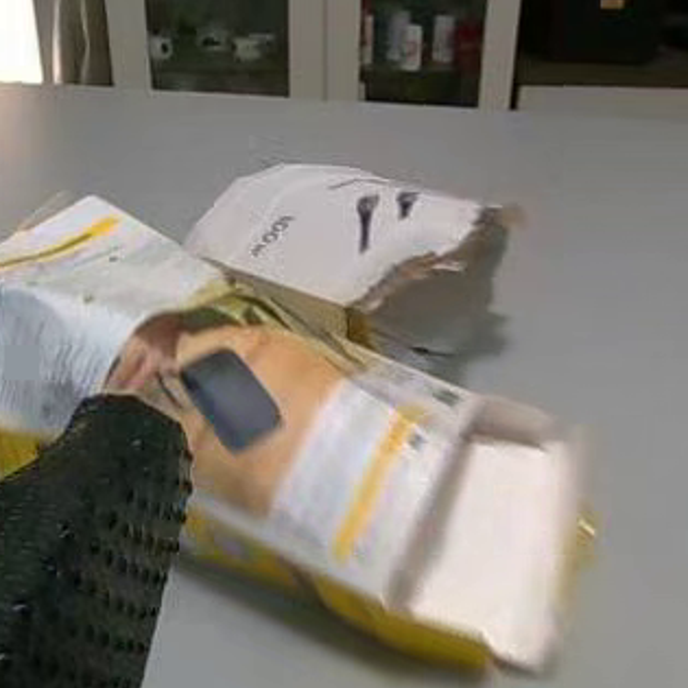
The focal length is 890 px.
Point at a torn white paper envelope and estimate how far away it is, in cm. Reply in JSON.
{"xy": [402, 254], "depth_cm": 29.9}
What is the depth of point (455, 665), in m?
0.208
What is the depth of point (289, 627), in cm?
21.8
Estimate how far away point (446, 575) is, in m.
0.213
